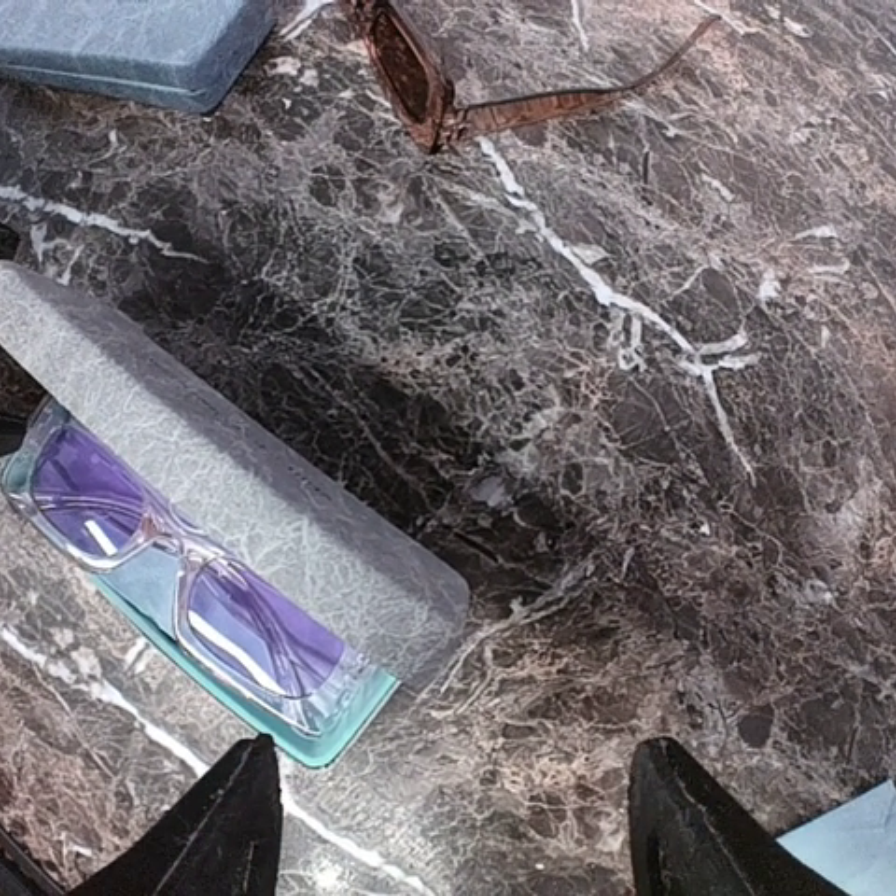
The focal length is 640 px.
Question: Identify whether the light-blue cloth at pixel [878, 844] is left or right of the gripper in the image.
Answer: Right.

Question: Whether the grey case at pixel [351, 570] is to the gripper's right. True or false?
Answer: False.

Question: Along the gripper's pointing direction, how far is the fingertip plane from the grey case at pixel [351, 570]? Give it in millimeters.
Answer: 43 mm.

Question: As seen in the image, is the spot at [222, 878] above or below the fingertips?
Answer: Below.

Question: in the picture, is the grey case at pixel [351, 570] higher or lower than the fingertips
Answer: Higher.

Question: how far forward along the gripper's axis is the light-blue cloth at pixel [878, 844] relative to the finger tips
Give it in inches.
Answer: 1.7 in.

